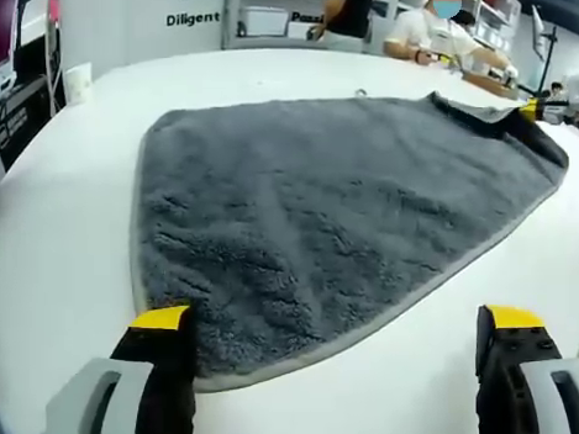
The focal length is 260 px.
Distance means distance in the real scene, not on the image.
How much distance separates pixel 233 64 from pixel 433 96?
517 millimetres

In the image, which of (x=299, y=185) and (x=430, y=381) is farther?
(x=299, y=185)

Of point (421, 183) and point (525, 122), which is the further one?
point (525, 122)

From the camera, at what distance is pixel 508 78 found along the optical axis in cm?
92.5

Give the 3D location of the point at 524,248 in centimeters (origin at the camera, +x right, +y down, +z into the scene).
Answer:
(20.4, 3.4, 16.1)

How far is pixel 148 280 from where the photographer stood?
13.0cm

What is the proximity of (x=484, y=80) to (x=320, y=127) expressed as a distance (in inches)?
50.28

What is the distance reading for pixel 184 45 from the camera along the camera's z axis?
200.1 centimetres

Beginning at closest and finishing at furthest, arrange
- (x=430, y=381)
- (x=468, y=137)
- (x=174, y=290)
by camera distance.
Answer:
1. (x=430, y=381)
2. (x=174, y=290)
3. (x=468, y=137)

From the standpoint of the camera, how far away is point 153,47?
187.0 cm

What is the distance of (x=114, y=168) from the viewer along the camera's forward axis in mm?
229

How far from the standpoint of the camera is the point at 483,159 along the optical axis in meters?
0.277

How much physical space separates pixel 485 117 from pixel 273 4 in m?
2.596

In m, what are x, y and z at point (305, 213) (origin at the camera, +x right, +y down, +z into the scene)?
(0.011, -0.002, 0.180)

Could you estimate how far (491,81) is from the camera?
90.2cm

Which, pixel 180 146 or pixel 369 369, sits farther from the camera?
pixel 180 146

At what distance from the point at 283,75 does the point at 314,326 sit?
1.789ft

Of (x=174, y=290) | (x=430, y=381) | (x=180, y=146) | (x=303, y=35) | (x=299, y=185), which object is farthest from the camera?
(x=303, y=35)

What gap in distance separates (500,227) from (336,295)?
170mm

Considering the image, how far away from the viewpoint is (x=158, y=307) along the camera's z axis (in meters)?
0.119

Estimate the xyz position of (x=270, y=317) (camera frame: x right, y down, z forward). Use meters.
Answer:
(-0.010, 0.049, 0.121)

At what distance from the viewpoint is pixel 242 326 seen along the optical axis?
0.382 ft

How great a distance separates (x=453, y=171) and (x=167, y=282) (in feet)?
0.930
